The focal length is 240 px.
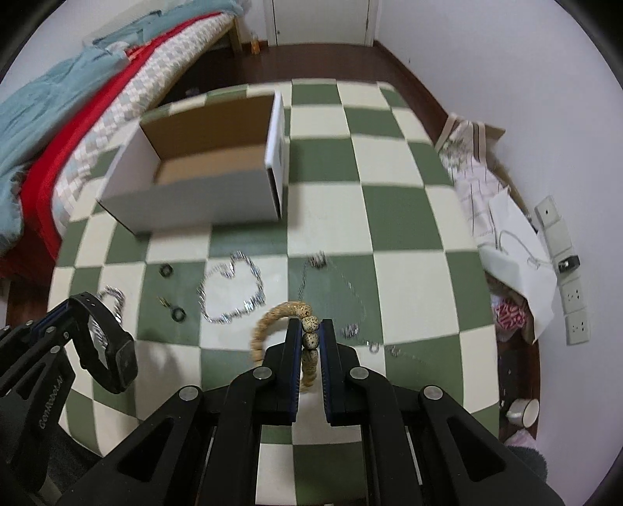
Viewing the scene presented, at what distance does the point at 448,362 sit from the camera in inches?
6.68

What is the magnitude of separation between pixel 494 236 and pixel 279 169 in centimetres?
57.1

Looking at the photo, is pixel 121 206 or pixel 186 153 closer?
pixel 121 206

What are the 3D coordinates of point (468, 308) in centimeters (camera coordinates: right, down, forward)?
(14.8, 4.2, 18.6)

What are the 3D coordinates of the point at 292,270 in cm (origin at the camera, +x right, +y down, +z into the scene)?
(-1.5, 0.5, 20.2)

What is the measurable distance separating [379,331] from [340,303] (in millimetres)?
39

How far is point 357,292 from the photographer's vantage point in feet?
0.639

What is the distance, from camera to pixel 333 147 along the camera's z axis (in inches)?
10.17

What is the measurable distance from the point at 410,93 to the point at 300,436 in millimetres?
1599

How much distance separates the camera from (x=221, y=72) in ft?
4.014

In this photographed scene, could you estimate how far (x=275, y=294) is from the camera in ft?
0.639

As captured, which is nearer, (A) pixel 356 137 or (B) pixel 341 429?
(B) pixel 341 429

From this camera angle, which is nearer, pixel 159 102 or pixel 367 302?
pixel 367 302

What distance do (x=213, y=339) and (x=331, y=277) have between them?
11.2 cm

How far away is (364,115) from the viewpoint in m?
0.286

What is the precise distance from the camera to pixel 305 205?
22.7 cm

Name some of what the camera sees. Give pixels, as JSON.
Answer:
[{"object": "beaded bracelet", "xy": [273, 327]}, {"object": "thin chain", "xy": [352, 300]}]

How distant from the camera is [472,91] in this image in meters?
0.637
